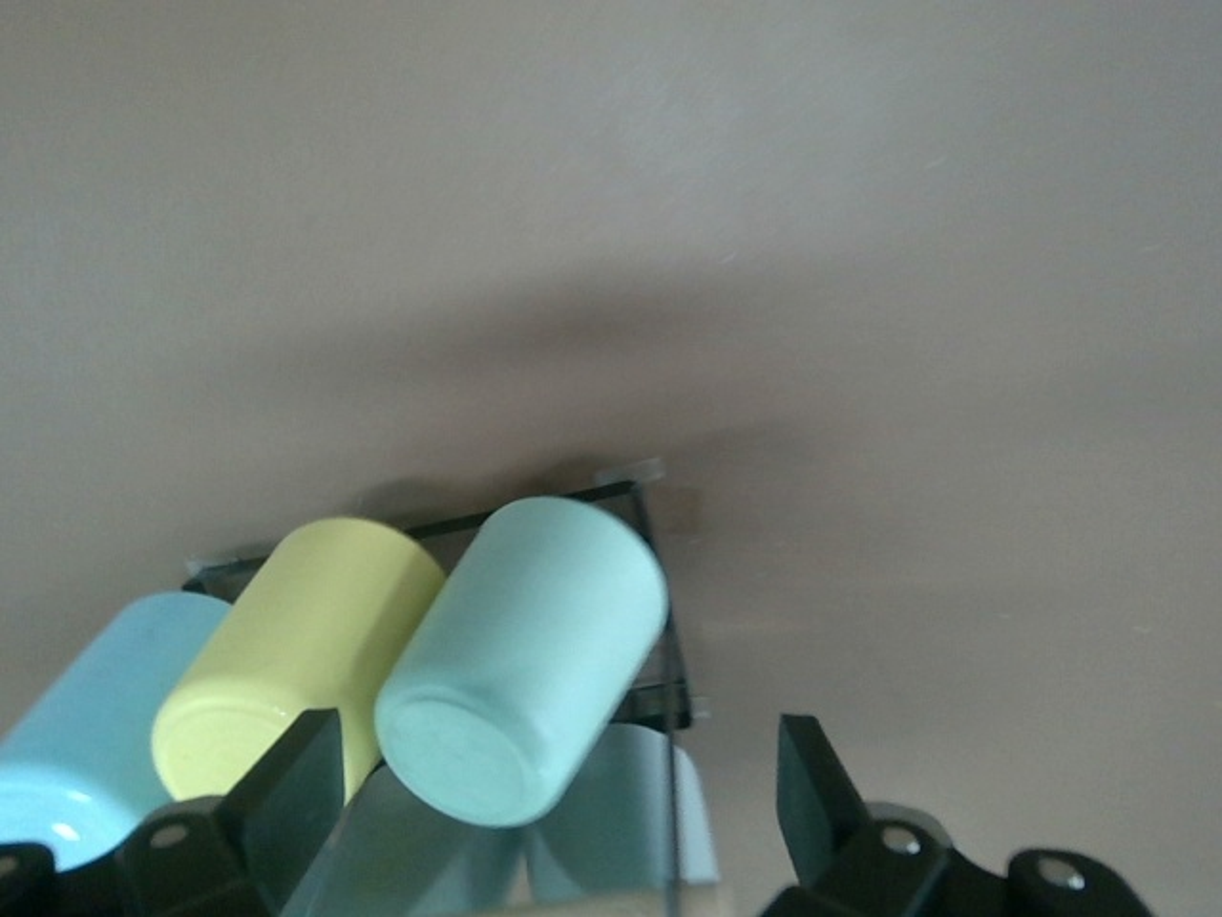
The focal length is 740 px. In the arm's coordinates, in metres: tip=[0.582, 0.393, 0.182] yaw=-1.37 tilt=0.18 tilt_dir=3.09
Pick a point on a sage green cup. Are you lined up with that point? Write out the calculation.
Sage green cup: at (526, 661)
Where the gripper would land: (586, 601)
Gap right in the picture ≈ -0.016 m
Gap up in the picture ≈ -0.007 m
Picture right, in the arm's axes = (cos(yaw), sin(yaw)) = (cos(-1.37), sin(-1.37)) = (0.199, -0.980)
Picture up, in the arm's axes = (-sin(yaw), cos(yaw)) = (0.980, 0.199)
Move = gap right × picture right + gap up × picture up = -0.016 × (0.199, -0.980) + (-0.007) × (0.980, 0.199) = (-0.010, 0.014) m
Goal = tip + move = (0.582, 0.393) + (-0.010, 0.014) = (0.572, 0.407) m
Length of the move = √((-0.010)² + 0.014²) = 0.017 m
Lined up (within 0.02 m)? 0.017 < 0.02, so yes
